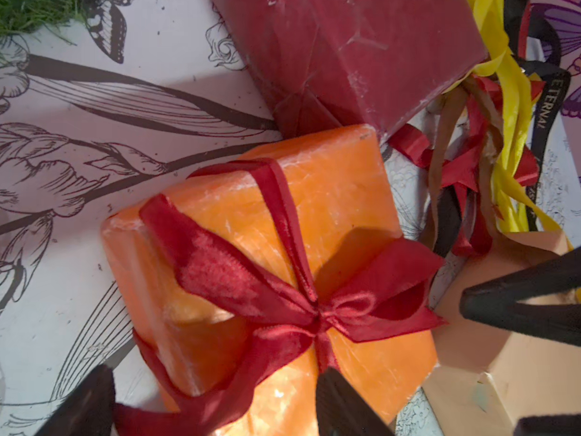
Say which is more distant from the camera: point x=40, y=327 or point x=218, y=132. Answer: Point x=218, y=132.
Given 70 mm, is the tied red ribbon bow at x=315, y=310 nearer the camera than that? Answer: Nope.
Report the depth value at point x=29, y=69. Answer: 139 mm.
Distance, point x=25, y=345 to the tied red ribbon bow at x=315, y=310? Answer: 140 mm.
